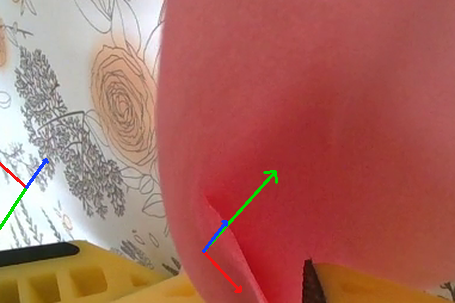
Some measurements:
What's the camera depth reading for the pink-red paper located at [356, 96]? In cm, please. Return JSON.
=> {"value_cm": 7.6}
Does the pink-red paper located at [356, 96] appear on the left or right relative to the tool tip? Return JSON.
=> {"value": "right"}
